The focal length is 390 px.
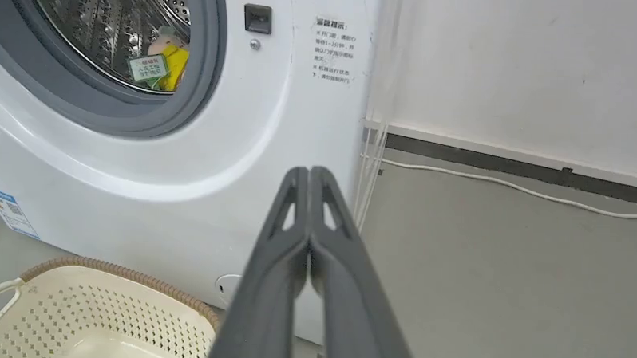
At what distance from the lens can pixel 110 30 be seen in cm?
54.4

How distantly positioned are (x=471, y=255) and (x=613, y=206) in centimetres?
36.0

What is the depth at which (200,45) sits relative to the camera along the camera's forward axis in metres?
0.330

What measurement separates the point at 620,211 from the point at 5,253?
1.208 metres

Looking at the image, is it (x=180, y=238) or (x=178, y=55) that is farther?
(x=178, y=55)

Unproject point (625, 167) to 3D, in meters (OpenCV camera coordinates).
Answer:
(0.628, -0.023, 0.816)

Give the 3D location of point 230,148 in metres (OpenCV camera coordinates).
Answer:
(-0.093, -0.032, 0.401)

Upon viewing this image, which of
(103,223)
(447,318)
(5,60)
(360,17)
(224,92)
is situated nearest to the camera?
(360,17)

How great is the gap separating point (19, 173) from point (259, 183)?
1.327 feet

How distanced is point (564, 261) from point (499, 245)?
0.116 meters

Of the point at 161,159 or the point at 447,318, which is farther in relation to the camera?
the point at 447,318

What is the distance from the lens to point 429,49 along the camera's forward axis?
2.572 feet

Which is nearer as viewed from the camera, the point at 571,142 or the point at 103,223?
the point at 103,223

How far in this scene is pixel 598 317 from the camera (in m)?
0.663

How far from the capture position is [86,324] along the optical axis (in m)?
0.573

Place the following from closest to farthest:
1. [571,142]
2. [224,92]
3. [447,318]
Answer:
1. [224,92]
2. [447,318]
3. [571,142]

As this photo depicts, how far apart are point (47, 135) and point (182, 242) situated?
23.0 cm

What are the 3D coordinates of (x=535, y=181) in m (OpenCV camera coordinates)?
(0.475, 0.004, 0.881)

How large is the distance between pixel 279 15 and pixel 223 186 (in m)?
0.193

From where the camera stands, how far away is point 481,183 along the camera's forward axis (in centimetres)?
88.4

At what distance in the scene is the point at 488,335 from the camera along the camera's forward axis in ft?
2.084

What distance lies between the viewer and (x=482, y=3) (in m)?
0.702

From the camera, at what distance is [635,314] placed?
2.192 feet
